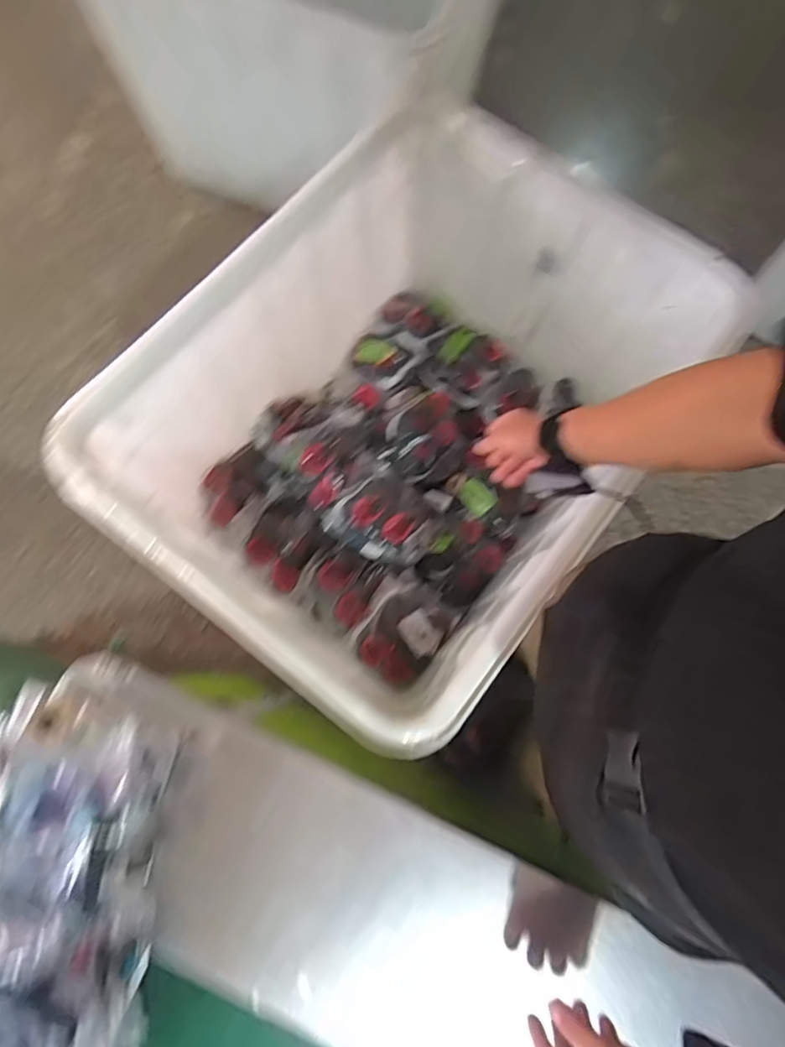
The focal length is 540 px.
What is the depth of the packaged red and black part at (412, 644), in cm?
100.7
